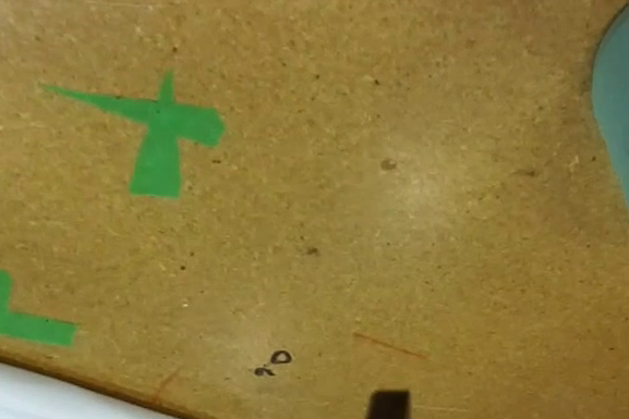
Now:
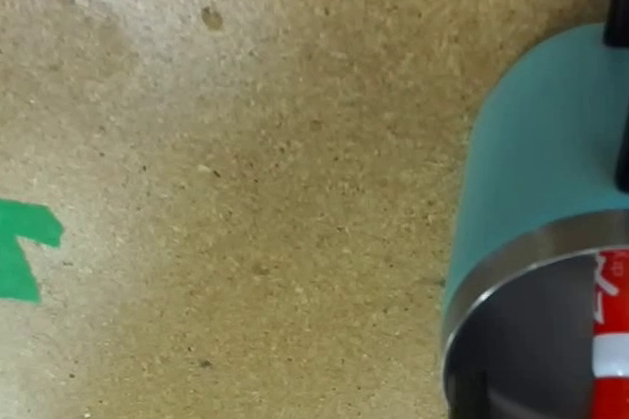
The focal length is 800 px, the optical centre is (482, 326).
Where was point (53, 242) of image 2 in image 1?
[211, 142]
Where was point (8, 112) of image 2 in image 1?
[211, 26]
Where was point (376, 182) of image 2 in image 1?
[504, 90]
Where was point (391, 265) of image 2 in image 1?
[496, 159]
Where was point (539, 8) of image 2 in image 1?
out of view
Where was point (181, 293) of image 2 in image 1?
[313, 186]
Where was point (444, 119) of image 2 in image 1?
[569, 41]
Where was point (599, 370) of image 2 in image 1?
out of view
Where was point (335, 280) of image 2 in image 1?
[447, 172]
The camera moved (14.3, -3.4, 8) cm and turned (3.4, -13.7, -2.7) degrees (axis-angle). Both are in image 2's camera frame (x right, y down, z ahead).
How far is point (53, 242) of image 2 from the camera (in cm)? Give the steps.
In image 1: (211, 142)
Lens distortion: small
With the camera's turn undone = (211, 142) rotated by (-3.4, 13.7, 2.7) degrees = (421, 192)
Shift in x = 421 − 53 = 368 px
Pixels from centre = 421 − 482 = -61 px
Depth = (focal length × move right − pixels from centre × move ahead) ÷ shift = (800 × 14.3 − (-61) × 8) ÷ 368 = (11440 − (-488)) ÷ 368 = 11928 ÷ 368 = 32.4 cm
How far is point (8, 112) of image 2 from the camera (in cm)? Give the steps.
In image 1: (211, 26)
Lens distortion: small
With the camera's turn undone = (211, 26) rotated by (-3.4, 13.7, 2.7) degrees = (427, 85)
Shift in x = 427 − 8 = 419 px
Pixels from centre = 427 − 482 = -55 px
Depth = (focal length × move right − pixels from centre × move ahead) ÷ shift = (800 × 14.3 − (-55) × 8) ÷ 419 = (11440 − (-440)) ÷ 419 = 11880 ÷ 419 = 28.4 cm
